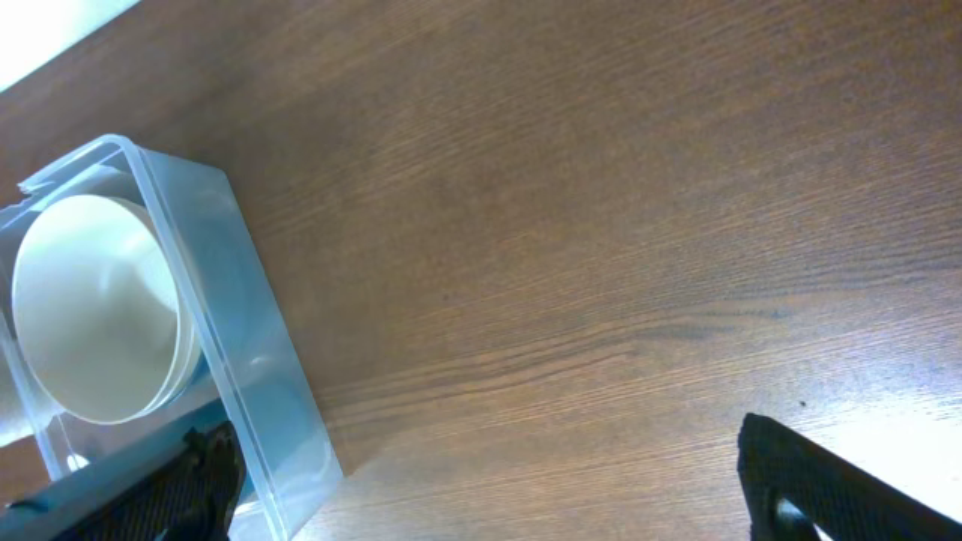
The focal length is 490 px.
Aligning the TCP with the container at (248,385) requires a shift to the left.
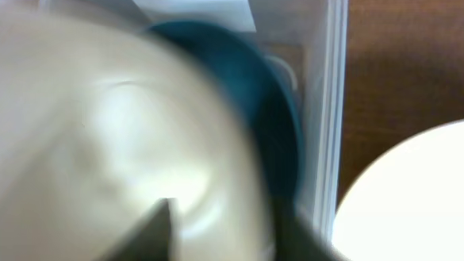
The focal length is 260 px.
Aligning the TCP with the container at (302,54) requires a shift to the right.
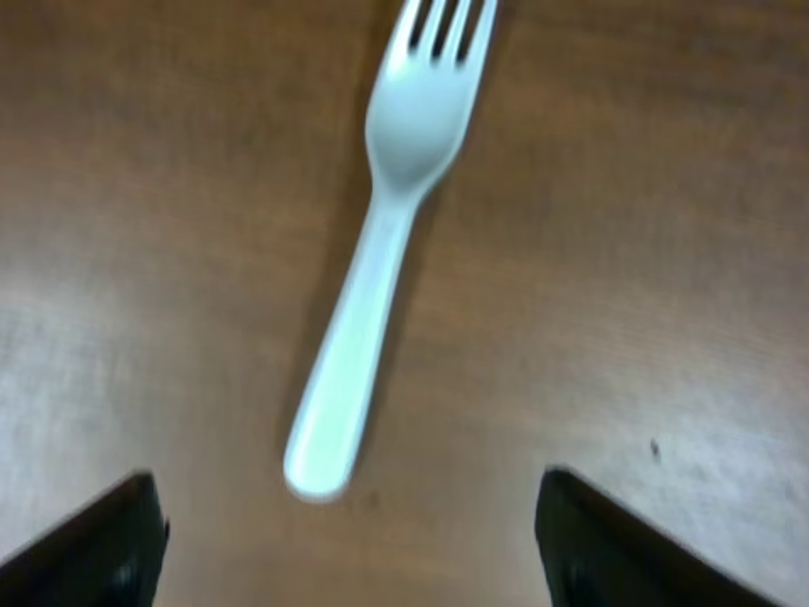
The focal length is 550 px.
Aligning the TCP with the white fork requires a shift to the right.
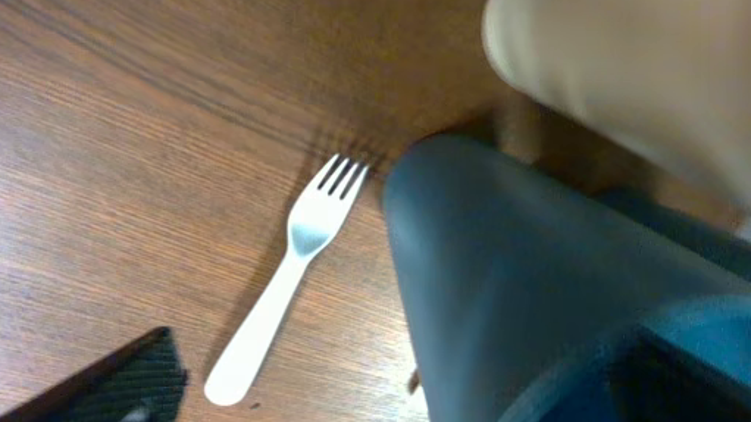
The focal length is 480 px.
Aligning the TCP with the fork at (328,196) requires a shift to the left.
